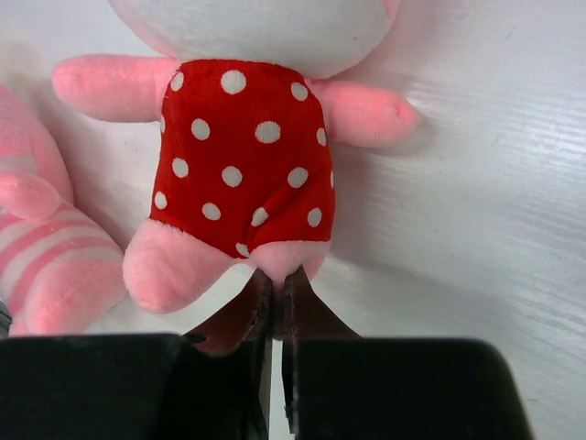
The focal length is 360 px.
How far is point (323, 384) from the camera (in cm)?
3.1
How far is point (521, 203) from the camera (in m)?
0.15
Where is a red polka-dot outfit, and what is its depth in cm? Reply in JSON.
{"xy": [244, 179], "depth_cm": 13.1}
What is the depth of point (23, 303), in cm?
21.1
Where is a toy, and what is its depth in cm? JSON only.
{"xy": [241, 95], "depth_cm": 12.1}
